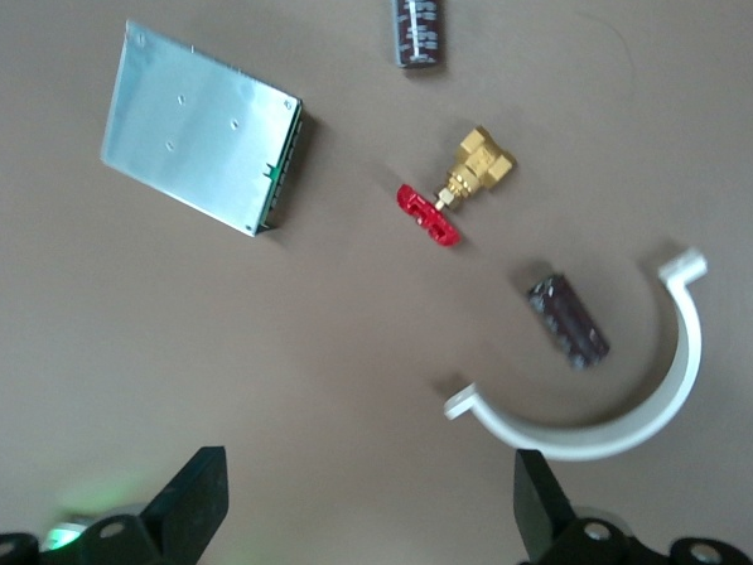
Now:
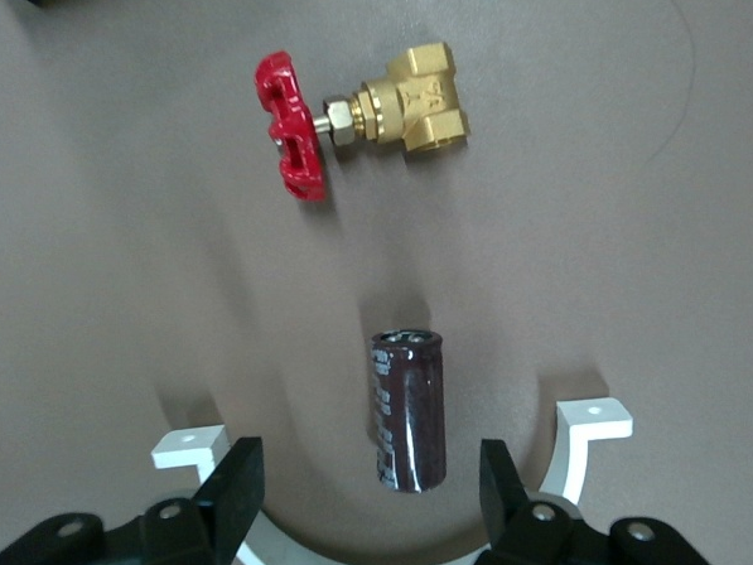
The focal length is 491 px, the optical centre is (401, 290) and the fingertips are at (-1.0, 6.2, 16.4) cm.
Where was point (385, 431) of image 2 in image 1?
[560, 340]
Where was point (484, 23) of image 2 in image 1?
[488, 97]
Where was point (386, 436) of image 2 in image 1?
[562, 343]
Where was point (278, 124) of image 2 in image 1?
[423, 221]
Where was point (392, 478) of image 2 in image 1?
[578, 364]
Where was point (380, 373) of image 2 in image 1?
[540, 311]
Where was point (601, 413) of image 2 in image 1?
[684, 263]
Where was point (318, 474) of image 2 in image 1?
[538, 383]
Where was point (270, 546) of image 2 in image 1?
[536, 433]
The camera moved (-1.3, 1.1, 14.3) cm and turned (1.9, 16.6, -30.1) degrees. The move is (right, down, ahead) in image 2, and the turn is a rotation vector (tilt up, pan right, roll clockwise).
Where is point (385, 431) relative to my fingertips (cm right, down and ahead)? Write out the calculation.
Match in image 1: (560, 340)
Lens distortion: small
Corrected for the turn = (560, 340) rotated by (-1.9, -16.6, 30.1) degrees = (371, 388)
Disparity in y = 388 - 431 = -43 px
Pixels from centre = 388 - 290 = 98 px
Depth = (focal length * move down - pixels from centre * move ahead) / disparity = (491 * 1.1 - 98 * 14.3) / (-43) = (540.1 - 1401.4) / (-43) = -861.3 / (-43) = 20.0 cm
Right of the camera = (x - centre x) * depth / focal length = (385 - 401) * 20.0 / 491 = -0.7 cm
Down from the camera = (y - centre y) * depth / focal length = (431 - 290) * 20.0 / 491 = 5.7 cm
From the fingertips = (right, down, depth) - fingertips = (-0.7, 5.7, 20.0) - (-1.0, 6.2, 16.4) = (0.3, -0.5, 3.6) cm
Is that point where the fingertips would close? no
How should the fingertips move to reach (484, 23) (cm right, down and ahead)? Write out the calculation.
Match in image 1: (488, 97)
Lens distortion: small
Corrected for the turn = (488, 97) rotated by (-1.9, -16.6, 30.1) degrees = (428, 152)
Disparity in y = 152 - 23 = 129 px
Pixels from centre = 152 - 290 = -138 px
Depth = (focal length * move down - pixels from centre * move ahead) / disparity = (491 * 1.1 - (-138) * 14.3) / 129 = (540.1 - (-1973.4)) / 129 = 2513.5 / 129 = 19.5 cm
Right of the camera = (x - centre x) * depth / focal length = (484 - 401) * 19.5 / 491 = 3.3 cm
Down from the camera = (y - centre y) * depth / focal length = (23 - 290) * 19.5 / 491 = -10.6 cm
From the fingertips = (right, down, depth) - fingertips = (3.3, -10.6, 19.5) - (-1.0, 6.2, 16.4) = (4.3, -16.8, 3.1) cm
Is that point where the fingertips would close? no
